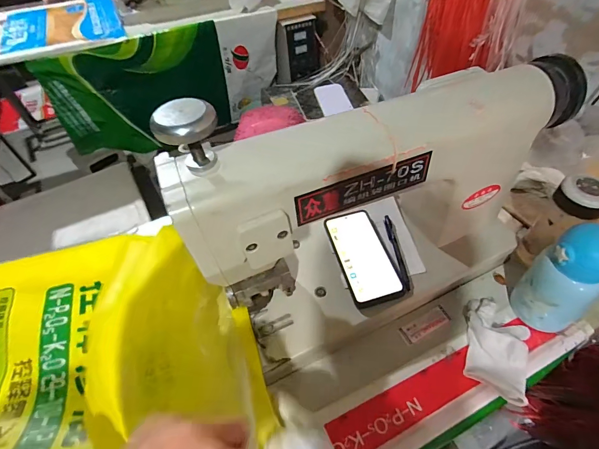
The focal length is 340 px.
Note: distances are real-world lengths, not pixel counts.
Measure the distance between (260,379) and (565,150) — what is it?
62.8 cm

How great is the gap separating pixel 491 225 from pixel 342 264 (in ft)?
0.839

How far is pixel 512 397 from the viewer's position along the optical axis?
0.413 meters

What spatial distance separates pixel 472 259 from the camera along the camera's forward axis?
50.7 centimetres

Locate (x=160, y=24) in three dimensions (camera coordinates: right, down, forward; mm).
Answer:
(-558, -812, 1421)

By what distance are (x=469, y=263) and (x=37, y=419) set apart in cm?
58.1

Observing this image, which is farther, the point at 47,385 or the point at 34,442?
the point at 47,385

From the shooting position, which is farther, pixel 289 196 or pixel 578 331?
pixel 578 331

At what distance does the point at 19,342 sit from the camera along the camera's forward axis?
44.0 cm

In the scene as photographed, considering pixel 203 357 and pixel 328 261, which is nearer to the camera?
pixel 203 357

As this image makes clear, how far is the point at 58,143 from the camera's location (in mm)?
2262

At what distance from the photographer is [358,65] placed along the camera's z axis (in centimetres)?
164.0

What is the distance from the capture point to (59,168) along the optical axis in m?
2.281

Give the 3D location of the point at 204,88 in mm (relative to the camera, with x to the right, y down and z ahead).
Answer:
(-449, -648, 1657)

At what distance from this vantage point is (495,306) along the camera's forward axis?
0.496 metres

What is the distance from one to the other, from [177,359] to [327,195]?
0.306m

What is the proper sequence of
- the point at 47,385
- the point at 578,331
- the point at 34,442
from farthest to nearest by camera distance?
the point at 578,331
the point at 47,385
the point at 34,442

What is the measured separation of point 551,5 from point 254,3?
44.85 inches

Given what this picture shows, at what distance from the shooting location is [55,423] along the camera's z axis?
0.391m

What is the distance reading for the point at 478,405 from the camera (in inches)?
16.64

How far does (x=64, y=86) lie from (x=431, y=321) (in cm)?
160.6

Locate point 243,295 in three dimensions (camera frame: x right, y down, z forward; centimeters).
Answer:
(-7.0, 9.1, 43.5)

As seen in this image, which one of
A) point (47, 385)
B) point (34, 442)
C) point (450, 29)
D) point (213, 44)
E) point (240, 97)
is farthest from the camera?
point (240, 97)
